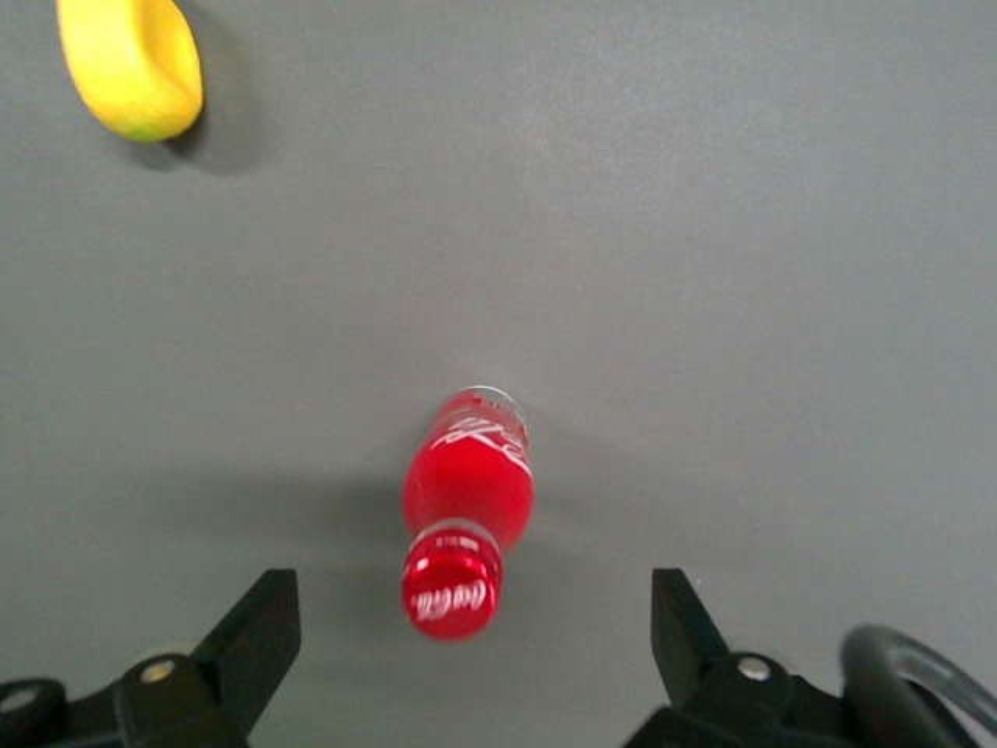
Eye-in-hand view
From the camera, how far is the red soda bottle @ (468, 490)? 193 mm.
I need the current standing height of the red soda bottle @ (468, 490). 187 mm.
